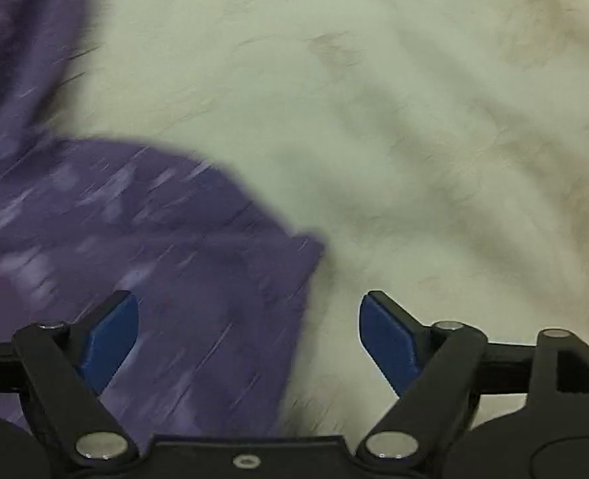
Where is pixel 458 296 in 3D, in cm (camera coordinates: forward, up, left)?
(16.9, -2.1, -5.9)

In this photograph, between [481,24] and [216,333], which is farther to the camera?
[481,24]

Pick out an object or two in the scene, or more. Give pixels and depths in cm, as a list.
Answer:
- bedspread (442,51): 22.1 cm

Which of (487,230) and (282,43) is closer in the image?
(487,230)

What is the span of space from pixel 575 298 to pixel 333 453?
134 millimetres

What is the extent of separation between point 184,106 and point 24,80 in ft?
0.35

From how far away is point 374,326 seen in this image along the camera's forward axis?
0.12m

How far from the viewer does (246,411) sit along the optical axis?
0.477ft

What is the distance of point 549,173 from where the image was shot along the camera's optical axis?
17.7cm

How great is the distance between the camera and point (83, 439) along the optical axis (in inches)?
2.37

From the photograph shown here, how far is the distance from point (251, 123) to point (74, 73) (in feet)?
0.44

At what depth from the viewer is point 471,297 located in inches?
6.60

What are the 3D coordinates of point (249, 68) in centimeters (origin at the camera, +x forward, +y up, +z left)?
(24.6, 8.9, 2.3)

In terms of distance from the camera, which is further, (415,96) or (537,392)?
(415,96)

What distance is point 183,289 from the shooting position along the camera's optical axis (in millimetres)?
160

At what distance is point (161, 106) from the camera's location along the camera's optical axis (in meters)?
0.24

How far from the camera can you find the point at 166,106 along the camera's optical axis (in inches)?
9.61

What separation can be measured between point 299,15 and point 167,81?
8.3 cm
